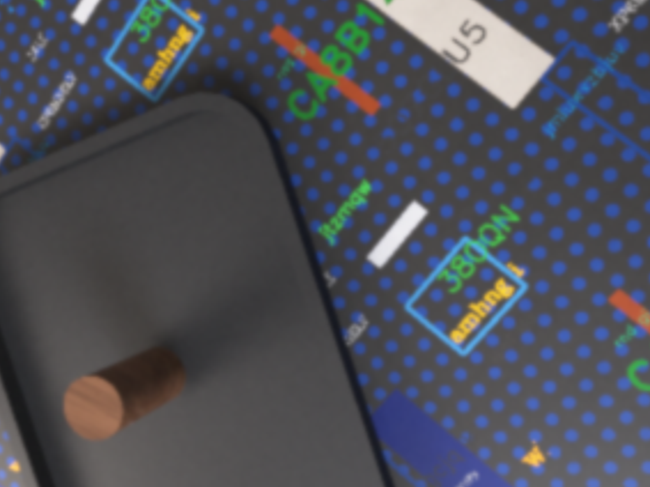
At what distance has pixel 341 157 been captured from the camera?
1.354ft

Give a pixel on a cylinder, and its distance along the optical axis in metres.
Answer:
[122, 391], 0.368 metres

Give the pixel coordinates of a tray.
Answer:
(258, 435)

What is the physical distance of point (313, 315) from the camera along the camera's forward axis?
0.40 m

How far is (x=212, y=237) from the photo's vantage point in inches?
16.70

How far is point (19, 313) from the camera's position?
44.9 centimetres

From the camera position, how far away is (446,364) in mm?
409
